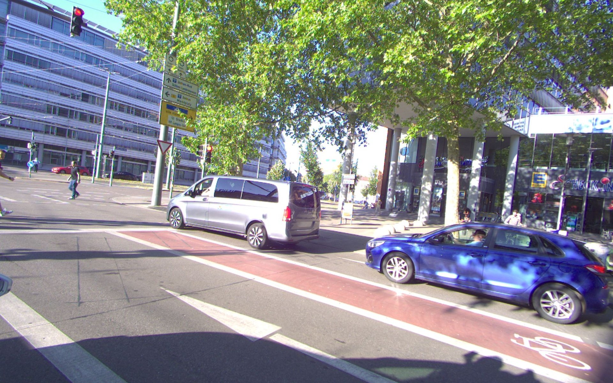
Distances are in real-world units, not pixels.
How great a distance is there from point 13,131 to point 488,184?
67.3 m

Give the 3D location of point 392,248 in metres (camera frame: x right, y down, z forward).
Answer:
(1.77, 0.97, 6.61)

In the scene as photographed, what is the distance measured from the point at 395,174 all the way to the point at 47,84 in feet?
186

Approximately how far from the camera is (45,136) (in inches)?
2032

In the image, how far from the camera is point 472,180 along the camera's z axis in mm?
29297

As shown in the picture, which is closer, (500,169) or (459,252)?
(459,252)

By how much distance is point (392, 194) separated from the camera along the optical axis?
3699 centimetres

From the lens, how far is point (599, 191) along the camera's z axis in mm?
30520

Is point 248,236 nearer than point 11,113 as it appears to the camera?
Yes

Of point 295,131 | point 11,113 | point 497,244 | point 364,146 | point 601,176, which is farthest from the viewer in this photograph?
point 11,113

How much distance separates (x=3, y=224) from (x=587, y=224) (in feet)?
137

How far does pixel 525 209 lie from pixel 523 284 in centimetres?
3464

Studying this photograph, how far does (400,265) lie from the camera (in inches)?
258

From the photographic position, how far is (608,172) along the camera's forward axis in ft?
99.1

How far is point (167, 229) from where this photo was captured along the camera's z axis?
32.4 feet

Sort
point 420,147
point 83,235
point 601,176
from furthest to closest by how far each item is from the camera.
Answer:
1. point 420,147
2. point 601,176
3. point 83,235

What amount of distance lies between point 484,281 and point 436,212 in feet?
101

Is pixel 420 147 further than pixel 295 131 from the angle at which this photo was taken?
Yes

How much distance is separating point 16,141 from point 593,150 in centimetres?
7694

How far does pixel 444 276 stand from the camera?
6105mm

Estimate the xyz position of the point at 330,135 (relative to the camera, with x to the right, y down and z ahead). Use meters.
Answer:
(1.67, -4.60, 23.39)

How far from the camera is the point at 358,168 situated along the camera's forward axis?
46.3 m

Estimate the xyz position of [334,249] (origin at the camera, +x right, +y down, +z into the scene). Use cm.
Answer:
(84, 148, 978)
